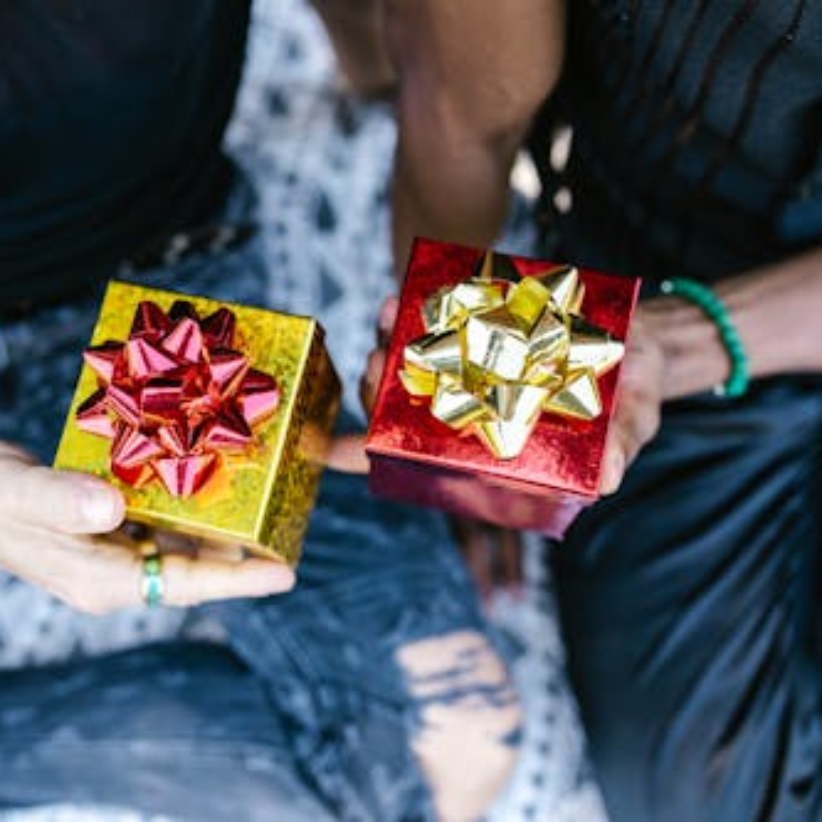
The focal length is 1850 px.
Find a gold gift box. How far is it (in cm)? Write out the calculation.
Position in the image: (267, 462)
Edges: (107, 290), (307, 527)
Apparent span = √((307 − 107)² + (527 − 290)²) = 310 px
Actual span ≈ 14.4 cm
Distance from the camera = focal length × actual span / apparent span = 1850 × 14.4 / 310 = 85.9 cm
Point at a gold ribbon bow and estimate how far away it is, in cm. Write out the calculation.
Position in the image: (509, 354)
Edges: (401, 371), (618, 341)
Apparent span = √((618 − 401)² + (371 − 341)²) = 219 px
Actual span ≈ 9.6 cm
Distance from the camera = focal length × actual span / apparent span = 1850 × 9.6 / 219 = 81.1 cm
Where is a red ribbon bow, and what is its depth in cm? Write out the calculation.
Position in the image: (176, 398)
Edges: (114, 472), (233, 314)
Apparent span = √((233 − 114)² + (472 − 314)²) = 198 px
Actual span ≈ 8.8 cm
Distance from the camera = focal length × actual span / apparent span = 1850 × 8.8 / 198 = 82.2 cm
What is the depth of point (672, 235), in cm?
102.2
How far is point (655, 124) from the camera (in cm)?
95.2
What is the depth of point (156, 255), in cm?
107.3
